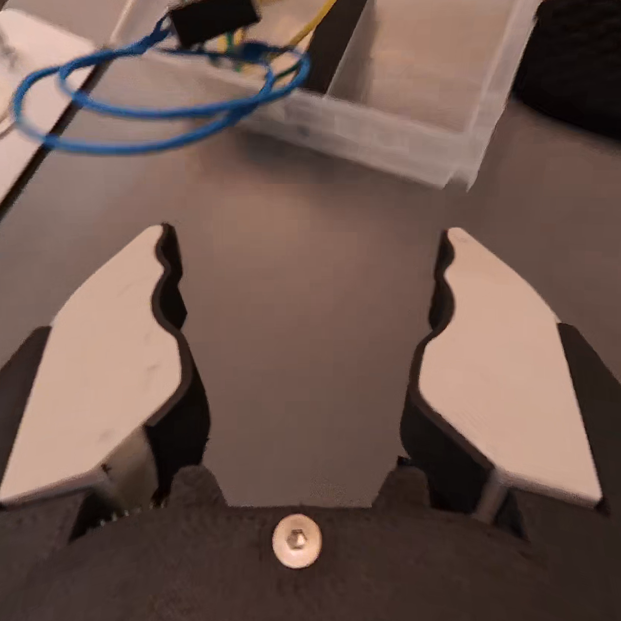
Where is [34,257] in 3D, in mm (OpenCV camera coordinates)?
(-269, -56, 396)

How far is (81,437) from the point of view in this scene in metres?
0.069

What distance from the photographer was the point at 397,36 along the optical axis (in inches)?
14.09

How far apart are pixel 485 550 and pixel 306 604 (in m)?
0.022

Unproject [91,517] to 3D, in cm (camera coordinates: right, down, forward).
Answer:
(-3.2, 2.9, 6.6)

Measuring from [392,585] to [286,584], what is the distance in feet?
0.039

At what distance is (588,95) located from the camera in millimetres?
309

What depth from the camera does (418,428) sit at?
78mm

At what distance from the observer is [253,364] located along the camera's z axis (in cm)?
35.2

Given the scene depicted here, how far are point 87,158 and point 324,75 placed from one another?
25.1 cm

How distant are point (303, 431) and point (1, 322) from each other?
0.302 m

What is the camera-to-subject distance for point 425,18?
354mm

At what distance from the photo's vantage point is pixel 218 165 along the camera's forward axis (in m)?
0.376

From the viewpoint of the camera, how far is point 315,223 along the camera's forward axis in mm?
356

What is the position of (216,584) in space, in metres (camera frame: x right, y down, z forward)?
(-0.011, 0.030, 0.051)

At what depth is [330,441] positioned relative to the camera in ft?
1.108
